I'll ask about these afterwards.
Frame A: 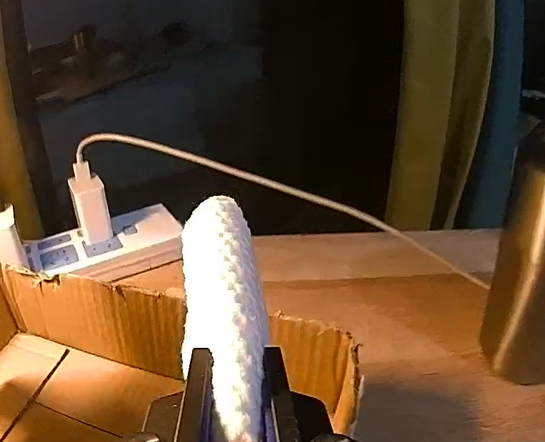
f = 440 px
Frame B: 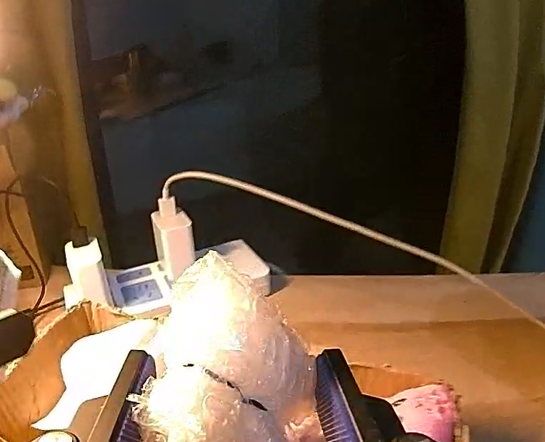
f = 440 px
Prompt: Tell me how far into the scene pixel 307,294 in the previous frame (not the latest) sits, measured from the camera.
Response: 36.0 centimetres.

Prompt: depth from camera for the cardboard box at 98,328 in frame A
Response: Close to 27.4 centimetres.

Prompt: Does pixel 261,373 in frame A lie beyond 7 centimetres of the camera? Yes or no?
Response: yes

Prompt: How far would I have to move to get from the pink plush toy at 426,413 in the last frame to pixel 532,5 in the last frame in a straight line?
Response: About 80.6 centimetres apart.

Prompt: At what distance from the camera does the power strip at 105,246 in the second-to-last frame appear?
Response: About 38.0 centimetres from the camera.

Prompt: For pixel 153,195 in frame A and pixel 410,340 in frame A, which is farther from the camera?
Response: Farther: pixel 153,195 in frame A

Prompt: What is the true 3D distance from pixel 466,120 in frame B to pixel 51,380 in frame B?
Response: Estimated: 77.7 centimetres.

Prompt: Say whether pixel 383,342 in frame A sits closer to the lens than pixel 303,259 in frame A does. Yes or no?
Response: yes

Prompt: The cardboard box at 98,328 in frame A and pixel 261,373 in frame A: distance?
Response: About 20.7 centimetres, straight-line.

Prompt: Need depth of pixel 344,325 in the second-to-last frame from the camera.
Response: Somewhere near 32.7 centimetres.

